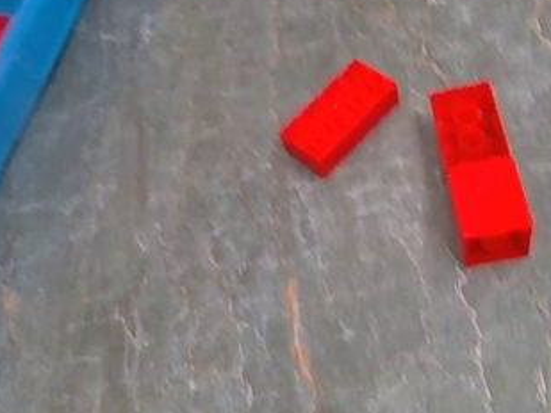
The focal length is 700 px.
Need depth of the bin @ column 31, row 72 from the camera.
The bin @ column 31, row 72 lies at roughly 44.0 centimeters from the camera.

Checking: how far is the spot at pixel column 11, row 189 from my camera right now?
The camera is separated from the spot at pixel column 11, row 189 by 44.6 centimeters.

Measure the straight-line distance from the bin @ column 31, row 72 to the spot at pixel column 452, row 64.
The bin @ column 31, row 72 and the spot at pixel column 452, row 64 sit about 25.7 centimeters from each other.

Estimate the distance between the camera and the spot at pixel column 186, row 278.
The camera depth at the spot at pixel column 186, row 278 is 38.2 centimeters.

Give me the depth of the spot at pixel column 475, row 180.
In camera coordinates, the spot at pixel column 475, row 180 has a depth of 33.2 centimeters.

